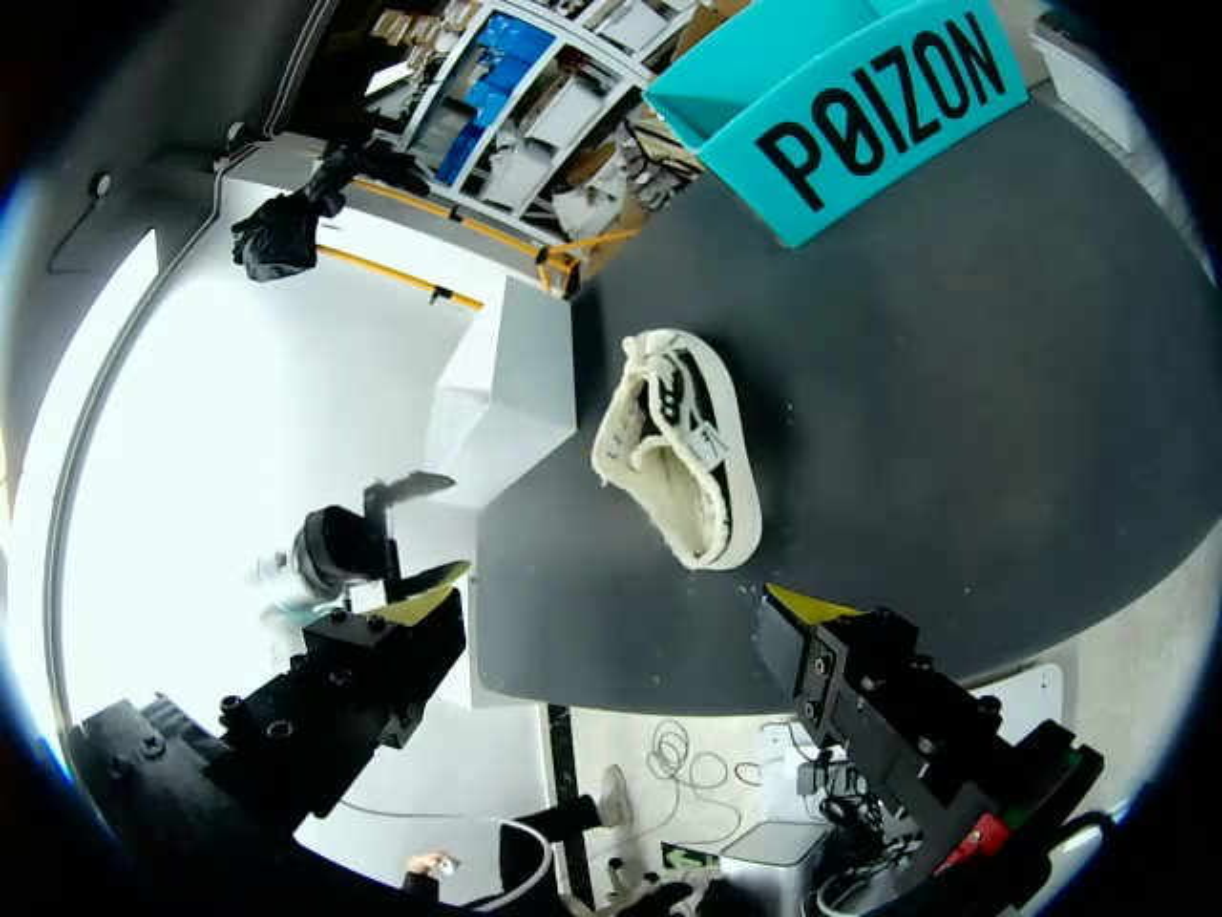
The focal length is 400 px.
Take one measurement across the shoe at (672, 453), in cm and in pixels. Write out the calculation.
Actual size ~ 13.6 cm
Edge pixels: (596, 471), (743, 438)
Apparent size = sqrt((743 - 596)**2 + (471 - 438)**2) = 151 px
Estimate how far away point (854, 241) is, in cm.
29.2
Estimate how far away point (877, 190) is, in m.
0.266
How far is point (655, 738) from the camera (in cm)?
119.2
